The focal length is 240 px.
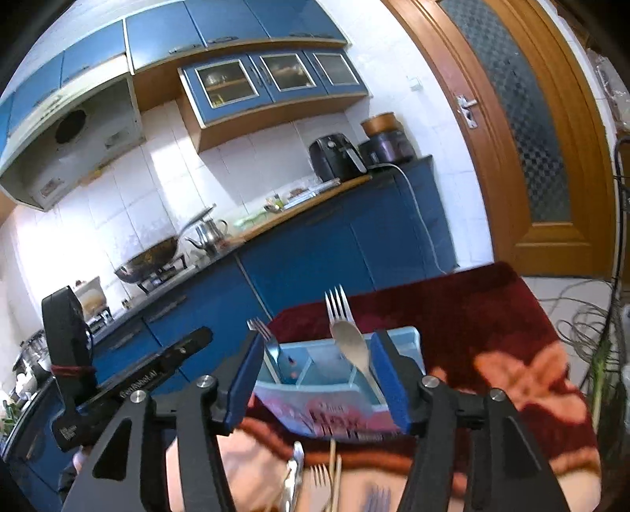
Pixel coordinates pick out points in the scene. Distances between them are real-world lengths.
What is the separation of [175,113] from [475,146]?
1.614 meters

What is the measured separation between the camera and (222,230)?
3.722 feet

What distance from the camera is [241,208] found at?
4.015 feet

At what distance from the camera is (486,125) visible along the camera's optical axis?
0.777 m

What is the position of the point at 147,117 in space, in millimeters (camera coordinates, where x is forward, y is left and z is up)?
(881, 936, 868)

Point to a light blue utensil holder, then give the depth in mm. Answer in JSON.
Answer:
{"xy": [315, 413], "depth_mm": 213}

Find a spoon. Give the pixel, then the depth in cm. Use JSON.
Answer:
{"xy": [350, 347], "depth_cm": 22.4}

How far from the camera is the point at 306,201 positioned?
2.890 ft

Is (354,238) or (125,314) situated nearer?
(125,314)

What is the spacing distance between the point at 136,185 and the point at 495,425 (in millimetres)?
1404

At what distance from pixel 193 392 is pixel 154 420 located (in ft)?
0.070

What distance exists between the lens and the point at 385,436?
0.667ft

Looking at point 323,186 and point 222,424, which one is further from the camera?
point 323,186

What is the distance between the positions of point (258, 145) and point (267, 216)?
482 millimetres

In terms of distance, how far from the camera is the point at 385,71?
1.045 meters

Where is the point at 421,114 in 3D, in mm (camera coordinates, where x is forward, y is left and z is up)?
(1087, -615, 931)

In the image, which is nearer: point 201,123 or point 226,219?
point 201,123

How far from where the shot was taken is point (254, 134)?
1.211m

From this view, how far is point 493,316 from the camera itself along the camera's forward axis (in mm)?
280
